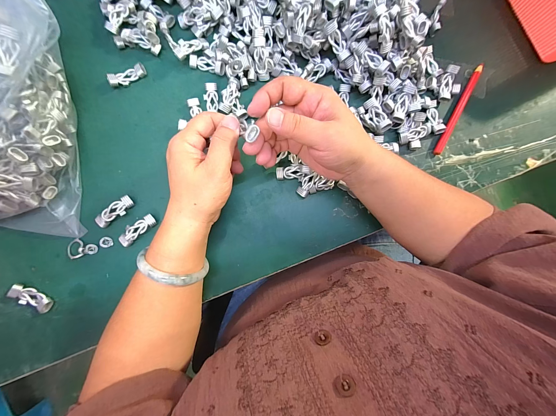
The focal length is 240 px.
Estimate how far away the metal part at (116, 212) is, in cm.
28.1
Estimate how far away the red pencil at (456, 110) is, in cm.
31.7
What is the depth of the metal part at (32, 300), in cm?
26.8
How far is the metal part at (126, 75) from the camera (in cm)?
29.5
